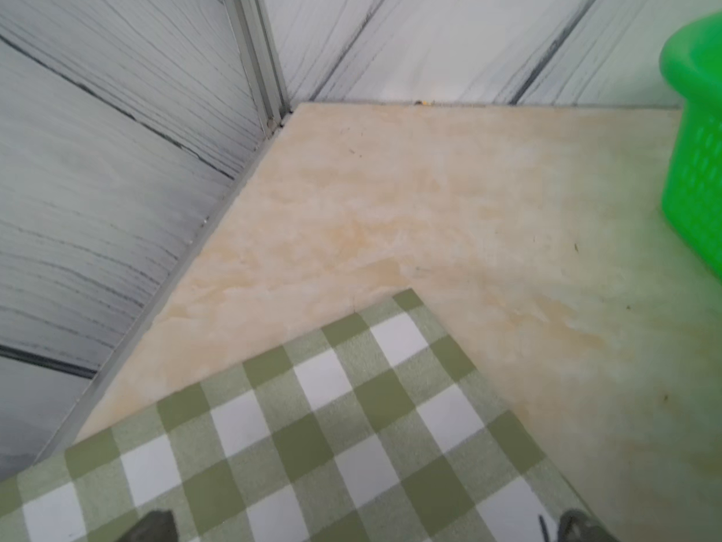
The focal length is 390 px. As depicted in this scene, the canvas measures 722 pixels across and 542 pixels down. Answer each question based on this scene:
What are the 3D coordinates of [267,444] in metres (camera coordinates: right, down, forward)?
(-0.044, 0.078, 0.178)

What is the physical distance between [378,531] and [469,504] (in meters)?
0.04

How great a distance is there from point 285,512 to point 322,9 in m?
0.39

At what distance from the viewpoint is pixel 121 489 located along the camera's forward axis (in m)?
0.17

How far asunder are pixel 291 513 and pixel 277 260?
16.4cm

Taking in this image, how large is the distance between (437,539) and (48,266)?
28.6 centimetres

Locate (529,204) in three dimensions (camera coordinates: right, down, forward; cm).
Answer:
(12.7, -4.5, 30.1)

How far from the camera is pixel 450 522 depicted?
0.513ft

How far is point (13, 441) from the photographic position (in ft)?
0.77

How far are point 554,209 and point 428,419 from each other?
0.19m

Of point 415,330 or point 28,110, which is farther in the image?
point 28,110

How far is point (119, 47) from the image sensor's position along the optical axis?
309mm

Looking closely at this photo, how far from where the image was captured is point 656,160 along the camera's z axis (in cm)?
32.2

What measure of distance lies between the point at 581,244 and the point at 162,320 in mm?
287

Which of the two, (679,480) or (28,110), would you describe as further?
(28,110)

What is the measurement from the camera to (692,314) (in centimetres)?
22.5

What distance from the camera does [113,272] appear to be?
0.30 m

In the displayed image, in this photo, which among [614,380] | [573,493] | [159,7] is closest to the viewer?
[573,493]

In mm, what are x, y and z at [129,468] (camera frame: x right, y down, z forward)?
(-109, 88, 174)

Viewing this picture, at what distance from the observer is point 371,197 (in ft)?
1.06

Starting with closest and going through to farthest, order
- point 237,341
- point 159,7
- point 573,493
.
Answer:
point 573,493 < point 237,341 < point 159,7

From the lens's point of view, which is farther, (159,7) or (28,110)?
(159,7)

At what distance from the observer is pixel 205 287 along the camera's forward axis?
27.2 centimetres
